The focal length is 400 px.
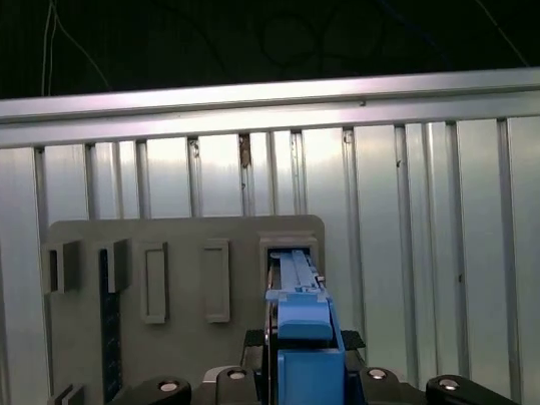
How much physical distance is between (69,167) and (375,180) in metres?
0.237

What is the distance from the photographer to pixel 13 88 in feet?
3.805

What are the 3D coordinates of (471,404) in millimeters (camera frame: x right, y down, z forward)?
(52, 52, 102)

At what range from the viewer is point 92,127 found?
307 mm

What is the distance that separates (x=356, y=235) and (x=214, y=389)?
0.214 m

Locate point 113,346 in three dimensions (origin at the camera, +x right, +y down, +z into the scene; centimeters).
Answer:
(-11.4, 10.5, 29.1)

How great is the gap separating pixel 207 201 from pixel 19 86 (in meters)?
1.146

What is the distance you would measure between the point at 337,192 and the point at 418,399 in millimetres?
205

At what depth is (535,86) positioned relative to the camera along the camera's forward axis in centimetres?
29.9

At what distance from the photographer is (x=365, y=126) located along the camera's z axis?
30.5 centimetres

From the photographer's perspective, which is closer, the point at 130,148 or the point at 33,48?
the point at 130,148

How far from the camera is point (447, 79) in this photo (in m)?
0.301

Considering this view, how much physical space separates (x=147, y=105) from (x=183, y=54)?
0.919 metres

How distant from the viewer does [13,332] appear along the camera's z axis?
0.311 meters

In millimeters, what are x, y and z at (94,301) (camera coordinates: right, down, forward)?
(-132, 74, 301)

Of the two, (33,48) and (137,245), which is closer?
(137,245)

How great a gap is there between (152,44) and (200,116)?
3.163ft

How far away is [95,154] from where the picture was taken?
0.312m

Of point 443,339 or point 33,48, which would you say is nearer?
point 443,339

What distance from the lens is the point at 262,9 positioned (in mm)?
1125

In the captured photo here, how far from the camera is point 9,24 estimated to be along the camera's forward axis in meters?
1.152
